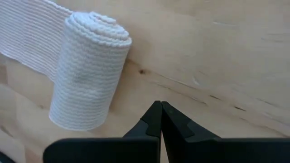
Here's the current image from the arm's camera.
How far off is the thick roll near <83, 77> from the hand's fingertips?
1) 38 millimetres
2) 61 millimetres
2)
